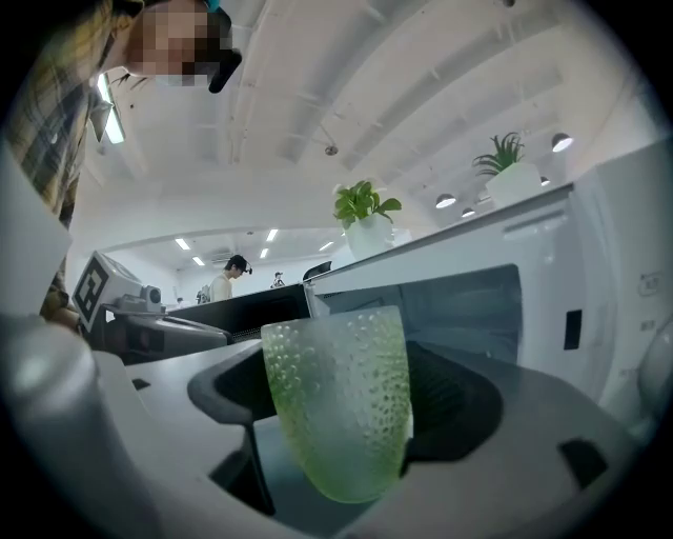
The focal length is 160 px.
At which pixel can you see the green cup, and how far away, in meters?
340,405, 0.08 meters
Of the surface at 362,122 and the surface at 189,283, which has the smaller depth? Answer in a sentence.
Comparing the surface at 362,122 and the surface at 189,283, the smaller distance from the camera belongs to the surface at 362,122.
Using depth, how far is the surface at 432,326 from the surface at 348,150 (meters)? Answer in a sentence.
The surface at 432,326 and the surface at 348,150 sit about 3.77 meters from each other.
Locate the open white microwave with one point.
I can't find the open white microwave in this picture.
